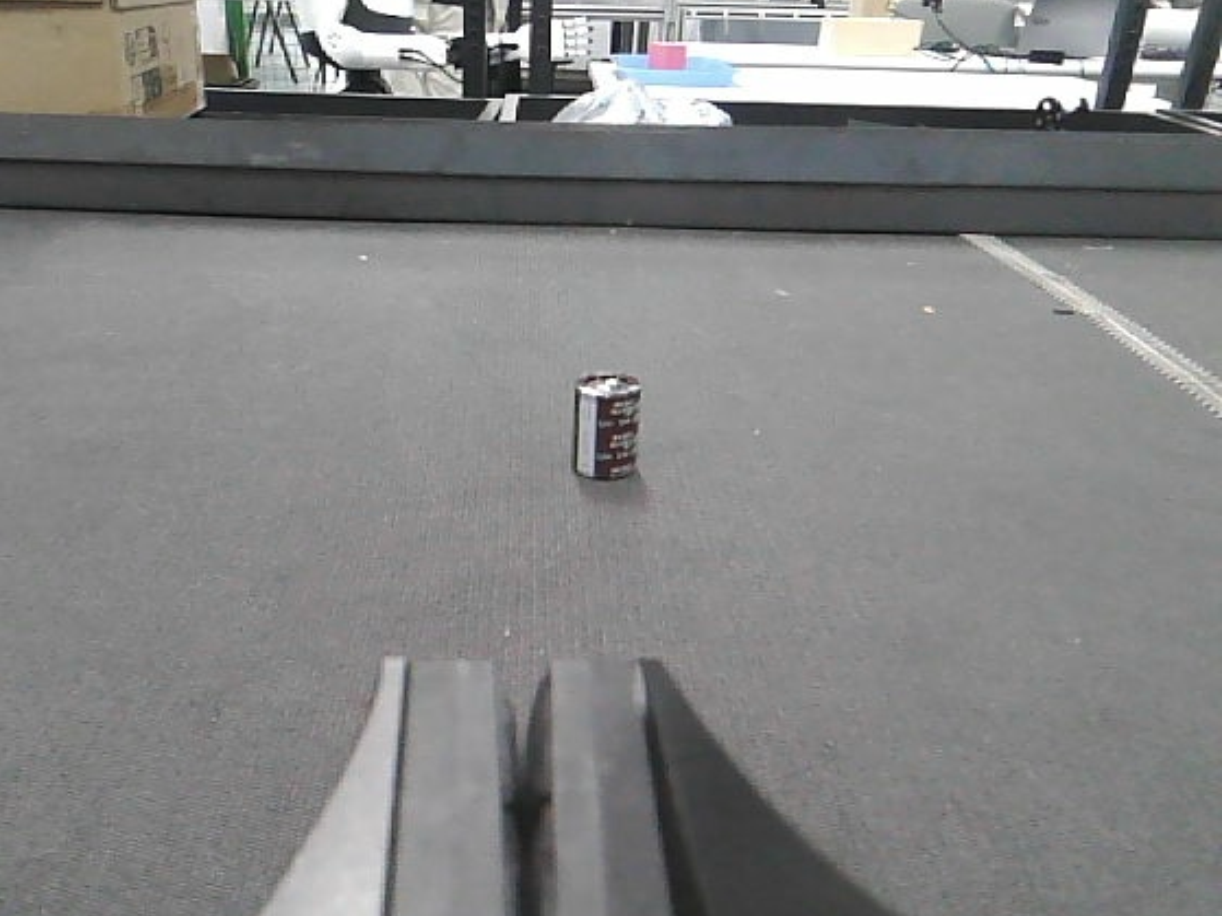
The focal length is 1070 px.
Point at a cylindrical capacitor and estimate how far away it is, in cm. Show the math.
Pixel: (608, 427)
Opposite edges: (605, 480), (608, 375)
Size in the image = √((608 - 605)² + (480 - 375)²) = 105 px
Actual size ≈ 4.8 cm
Distance = focal length · actual size / size in the image = 1070 · 4.8 / 105 = 48.9 cm
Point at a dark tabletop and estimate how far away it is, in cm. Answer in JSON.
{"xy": [154, 523], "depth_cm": 44.9}
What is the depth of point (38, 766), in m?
0.320
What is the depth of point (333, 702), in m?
0.348
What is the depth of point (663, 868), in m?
0.081
